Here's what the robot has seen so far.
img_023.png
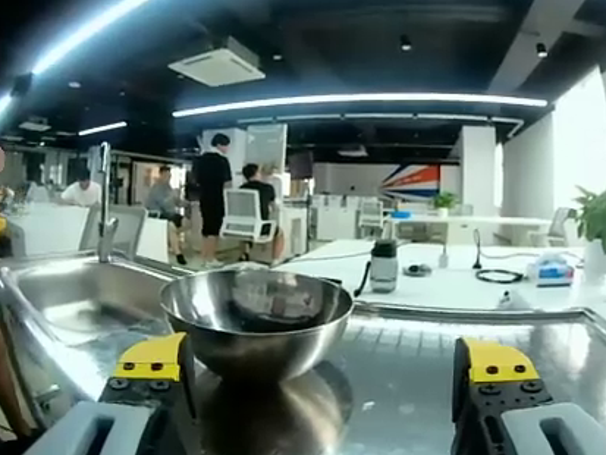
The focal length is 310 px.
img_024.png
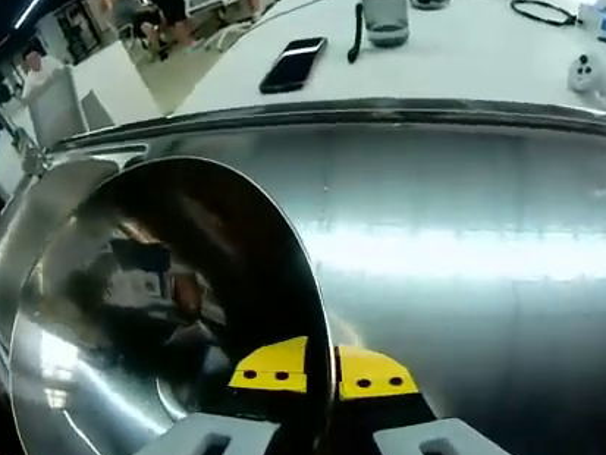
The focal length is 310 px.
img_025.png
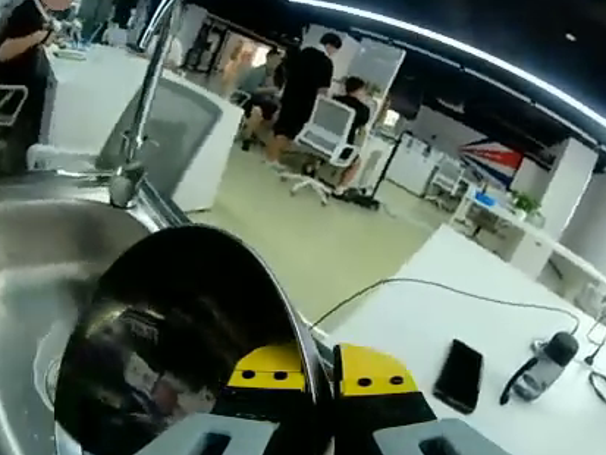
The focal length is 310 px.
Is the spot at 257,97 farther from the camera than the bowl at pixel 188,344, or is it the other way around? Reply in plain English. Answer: Between the spot at 257,97 and the bowl at pixel 188,344, the greater distance from the camera belongs to the spot at 257,97.
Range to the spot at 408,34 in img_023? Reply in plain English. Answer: The image puts the spot at 408,34 in img_023 at a depth of 264 cm.
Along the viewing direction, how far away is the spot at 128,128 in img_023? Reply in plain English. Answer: Looking through the camera, the spot at 128,128 in img_023 is about 509 cm away.
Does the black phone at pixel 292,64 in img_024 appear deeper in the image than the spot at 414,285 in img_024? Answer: Yes
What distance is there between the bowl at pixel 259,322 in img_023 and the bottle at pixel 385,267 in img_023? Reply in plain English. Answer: Measured in 3D, the distance from the bowl at pixel 259,322 in img_023 to the bottle at pixel 385,267 in img_023 is 48 cm.
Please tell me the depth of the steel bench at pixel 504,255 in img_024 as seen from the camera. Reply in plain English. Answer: The steel bench at pixel 504,255 in img_024 lies at roughly 16 cm from the camera.
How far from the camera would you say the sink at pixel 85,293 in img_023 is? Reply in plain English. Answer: Measured from the camera, the sink at pixel 85,293 in img_023 is 65 cm away.
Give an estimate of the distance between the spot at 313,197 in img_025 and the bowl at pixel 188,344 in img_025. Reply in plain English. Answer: A straight line from the spot at 313,197 in img_025 to the bowl at pixel 188,344 in img_025 would be 313 cm long.
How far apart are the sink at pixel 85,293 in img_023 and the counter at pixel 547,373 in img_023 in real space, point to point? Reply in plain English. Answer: In the real scene, the sink at pixel 85,293 in img_023 and the counter at pixel 547,373 in img_023 are separated by 93 cm, point to point.
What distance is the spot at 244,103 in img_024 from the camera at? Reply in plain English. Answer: The estimated depth of the spot at 244,103 in img_024 from the camera is 43 cm.
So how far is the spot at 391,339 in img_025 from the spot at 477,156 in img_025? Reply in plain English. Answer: The straight-line distance between the spot at 391,339 in img_025 and the spot at 477,156 in img_025 is 481 cm.
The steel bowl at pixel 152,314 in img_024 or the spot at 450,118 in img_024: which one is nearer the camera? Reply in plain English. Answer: When the steel bowl at pixel 152,314 in img_024 and the spot at 450,118 in img_024 are compared by distance to the camera, the closer is the steel bowl at pixel 152,314 in img_024.
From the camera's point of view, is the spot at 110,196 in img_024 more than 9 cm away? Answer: Yes
